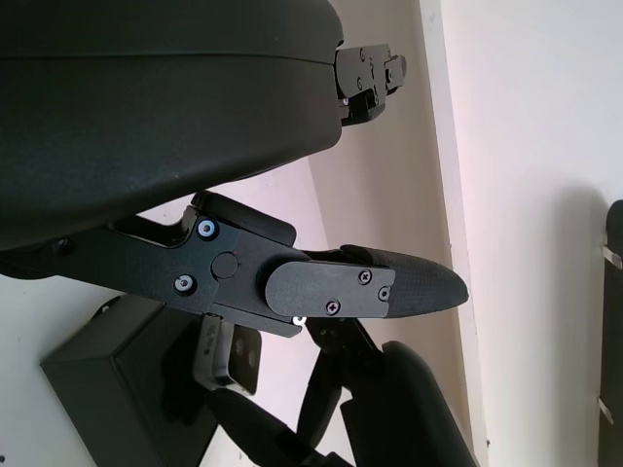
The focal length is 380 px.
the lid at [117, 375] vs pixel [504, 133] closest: the lid at [117, 375]
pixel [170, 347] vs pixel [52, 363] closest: pixel [52, 363]
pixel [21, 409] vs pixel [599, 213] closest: pixel [21, 409]
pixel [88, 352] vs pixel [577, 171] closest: pixel [88, 352]
